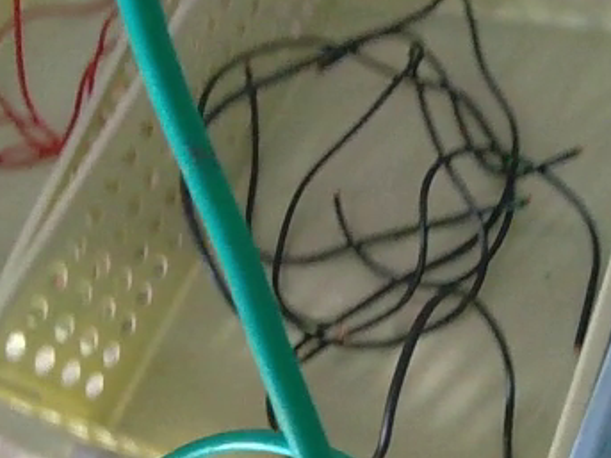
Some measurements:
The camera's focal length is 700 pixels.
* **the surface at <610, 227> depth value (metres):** 0.284
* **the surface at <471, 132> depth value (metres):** 0.333
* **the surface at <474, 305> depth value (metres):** 0.288
